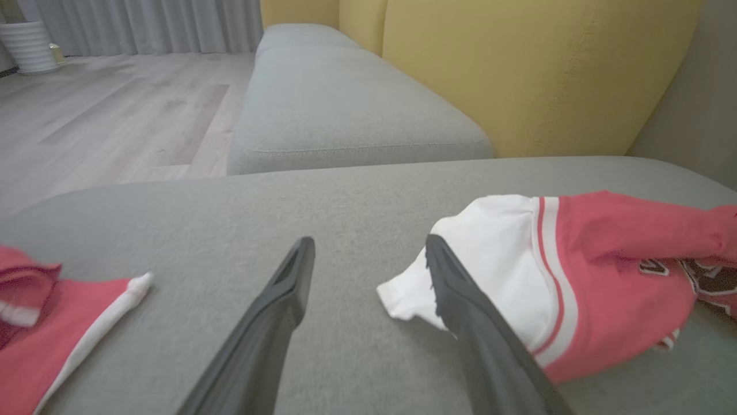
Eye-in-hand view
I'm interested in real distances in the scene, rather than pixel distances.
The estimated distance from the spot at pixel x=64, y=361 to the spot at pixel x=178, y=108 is 1846 mm.
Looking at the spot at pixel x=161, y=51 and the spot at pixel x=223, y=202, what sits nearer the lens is the spot at pixel x=223, y=202.
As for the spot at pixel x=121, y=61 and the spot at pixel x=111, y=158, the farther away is the spot at pixel x=121, y=61.
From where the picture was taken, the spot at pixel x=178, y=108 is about 1582 mm away.
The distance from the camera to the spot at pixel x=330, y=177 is 359 mm.
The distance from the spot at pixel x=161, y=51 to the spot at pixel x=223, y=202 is 3709 mm.
